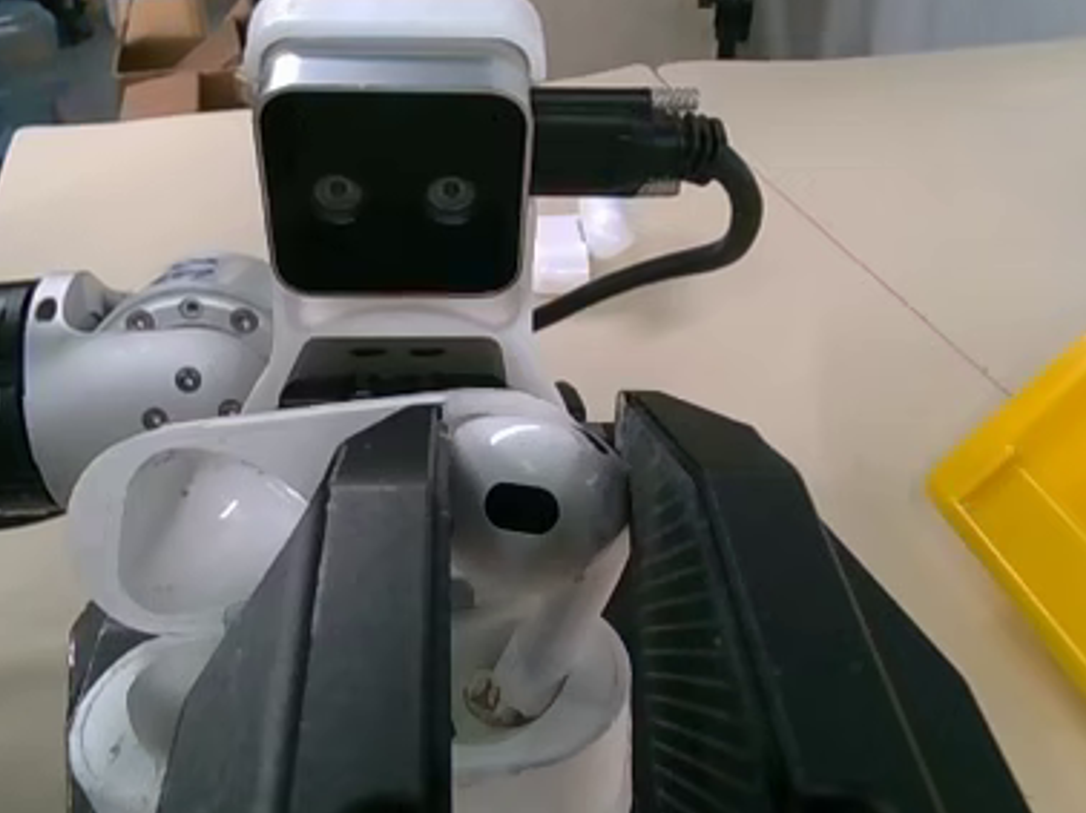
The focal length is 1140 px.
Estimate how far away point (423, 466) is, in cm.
8.1
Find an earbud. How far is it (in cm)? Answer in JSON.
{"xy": [521, 495], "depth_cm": 9.8}
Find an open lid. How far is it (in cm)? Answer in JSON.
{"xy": [193, 527], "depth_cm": 11.1}
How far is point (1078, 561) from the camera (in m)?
0.29
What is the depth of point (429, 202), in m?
0.17
